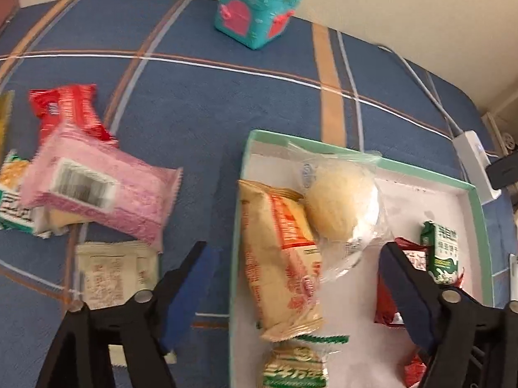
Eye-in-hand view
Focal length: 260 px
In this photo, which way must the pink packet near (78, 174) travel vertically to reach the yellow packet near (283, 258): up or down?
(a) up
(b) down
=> (b)
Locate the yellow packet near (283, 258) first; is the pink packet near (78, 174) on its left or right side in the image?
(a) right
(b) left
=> (b)
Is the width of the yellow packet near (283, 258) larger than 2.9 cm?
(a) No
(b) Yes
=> (b)
